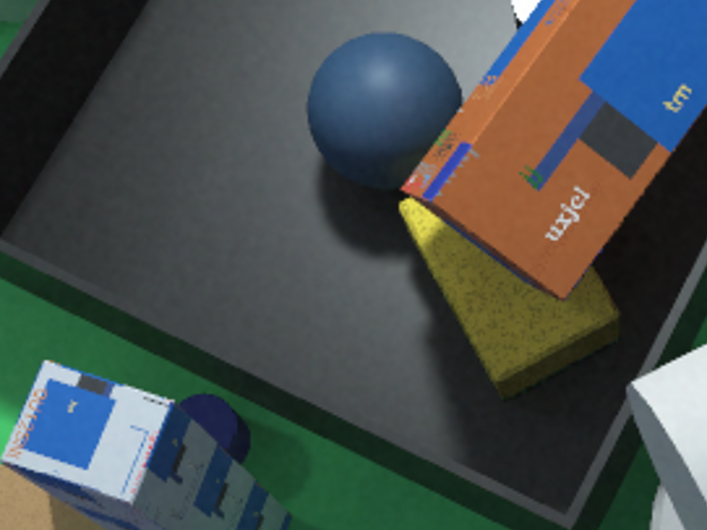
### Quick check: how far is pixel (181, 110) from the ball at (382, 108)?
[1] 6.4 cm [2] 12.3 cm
2

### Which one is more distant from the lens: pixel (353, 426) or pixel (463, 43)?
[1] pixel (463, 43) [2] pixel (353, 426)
1

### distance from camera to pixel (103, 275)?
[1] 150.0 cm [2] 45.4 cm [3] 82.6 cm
3

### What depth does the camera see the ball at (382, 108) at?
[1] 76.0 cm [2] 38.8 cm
1

